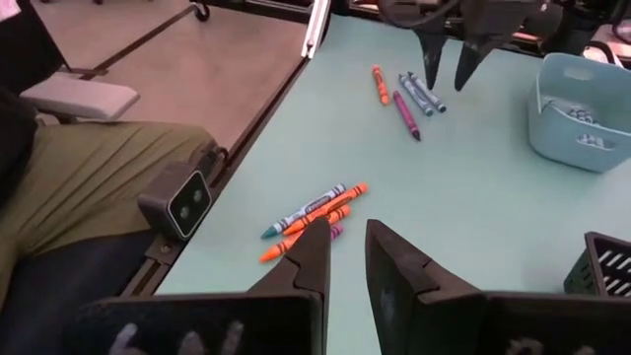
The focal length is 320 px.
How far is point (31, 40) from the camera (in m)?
1.600
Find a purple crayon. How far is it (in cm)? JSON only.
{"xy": [401, 106], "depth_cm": 39.4}
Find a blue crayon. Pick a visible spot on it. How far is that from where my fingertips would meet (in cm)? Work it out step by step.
Where the fingertips would meet: at (350, 232), depth ≈ 10.9 cm
Blue crayon: at (333, 192), depth ≈ 29.7 cm
Ahead = object depth - fingertip depth = 29.7 - 10.9 = 18.8 cm
Right of the fingertips ≈ 0.3 cm
Down from the fingertips ≈ -0.5 cm
Total distance = sqrt(ahead^2 + right^2 + down^2) = sqrt(18.8^2 + 0.3^2 + (-0.5)^2) = 18.8 cm
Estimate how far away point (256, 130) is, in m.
0.359
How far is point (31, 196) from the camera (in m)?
0.512
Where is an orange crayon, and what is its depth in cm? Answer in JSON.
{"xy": [382, 89], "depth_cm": 41.5}
